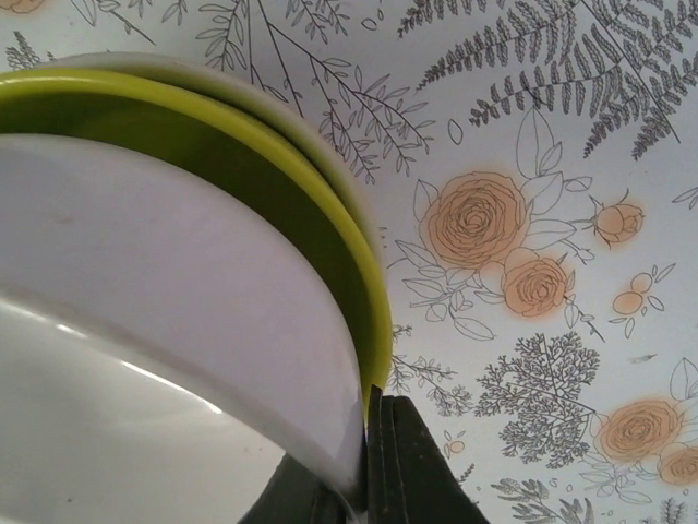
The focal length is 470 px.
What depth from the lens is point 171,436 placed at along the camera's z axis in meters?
0.121

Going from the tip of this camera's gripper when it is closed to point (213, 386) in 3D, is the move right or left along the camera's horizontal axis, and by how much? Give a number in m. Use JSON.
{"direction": "left", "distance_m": 0.016}

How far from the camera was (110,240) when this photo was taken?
2.38 inches

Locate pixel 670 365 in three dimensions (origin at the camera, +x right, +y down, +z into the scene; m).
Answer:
(0.148, 0.047, 0.217)

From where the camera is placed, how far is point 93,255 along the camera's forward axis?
0.191ft

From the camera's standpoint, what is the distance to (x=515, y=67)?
159 millimetres

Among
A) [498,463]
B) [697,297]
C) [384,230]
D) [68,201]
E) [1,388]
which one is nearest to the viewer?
[68,201]

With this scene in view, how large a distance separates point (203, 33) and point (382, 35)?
0.057m

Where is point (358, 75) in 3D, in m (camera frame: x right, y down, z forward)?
(0.003, -0.062, 0.157)

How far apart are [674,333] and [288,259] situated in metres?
0.206

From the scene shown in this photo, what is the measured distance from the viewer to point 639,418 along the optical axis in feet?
0.753

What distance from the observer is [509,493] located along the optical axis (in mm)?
247

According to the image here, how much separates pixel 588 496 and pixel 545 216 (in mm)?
167

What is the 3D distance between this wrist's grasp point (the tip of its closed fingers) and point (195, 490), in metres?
0.054

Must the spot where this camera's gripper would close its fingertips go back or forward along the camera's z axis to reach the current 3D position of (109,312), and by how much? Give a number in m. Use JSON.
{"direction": "back", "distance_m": 0.040}

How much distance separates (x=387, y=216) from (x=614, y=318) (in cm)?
11.2

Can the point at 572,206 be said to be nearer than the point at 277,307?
No

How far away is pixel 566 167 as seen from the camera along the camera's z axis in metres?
0.175

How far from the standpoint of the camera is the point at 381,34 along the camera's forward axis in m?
0.152

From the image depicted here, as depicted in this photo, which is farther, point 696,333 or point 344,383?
point 696,333

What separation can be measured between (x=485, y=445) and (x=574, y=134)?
0.150 m

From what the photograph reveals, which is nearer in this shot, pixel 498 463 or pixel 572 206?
pixel 572 206

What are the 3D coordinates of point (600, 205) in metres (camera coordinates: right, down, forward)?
(0.097, -0.022, 0.182)

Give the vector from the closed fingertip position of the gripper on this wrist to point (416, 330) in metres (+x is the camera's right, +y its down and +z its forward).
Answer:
(0.029, -0.006, 0.105)

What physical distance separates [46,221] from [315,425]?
44 mm

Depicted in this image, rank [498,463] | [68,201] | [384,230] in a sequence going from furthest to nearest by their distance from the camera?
[498,463] → [384,230] → [68,201]

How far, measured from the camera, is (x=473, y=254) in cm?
18.7
